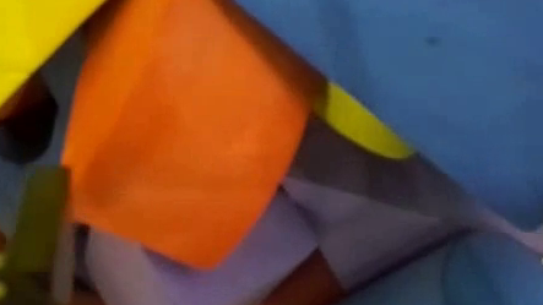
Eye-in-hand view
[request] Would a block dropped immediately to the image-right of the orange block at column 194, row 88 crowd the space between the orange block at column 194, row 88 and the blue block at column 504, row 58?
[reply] Yes
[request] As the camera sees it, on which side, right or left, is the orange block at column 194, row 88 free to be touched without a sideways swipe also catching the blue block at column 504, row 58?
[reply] Left
